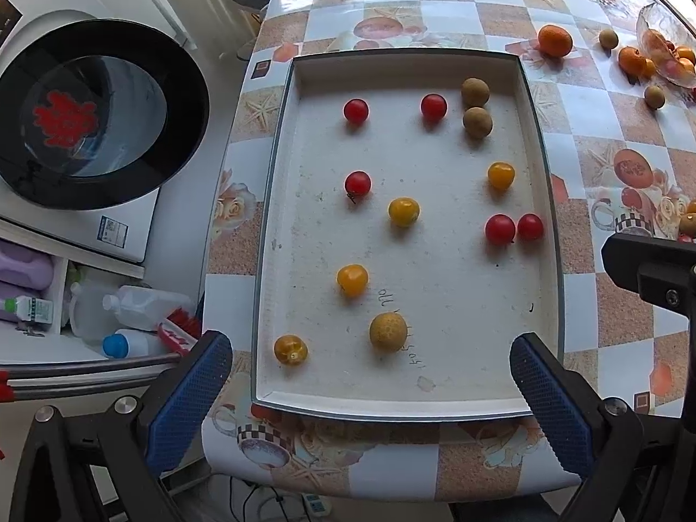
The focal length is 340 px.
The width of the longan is 2.6 cm.
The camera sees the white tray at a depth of 22.1 cm.
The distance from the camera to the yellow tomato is 22.0 cm.
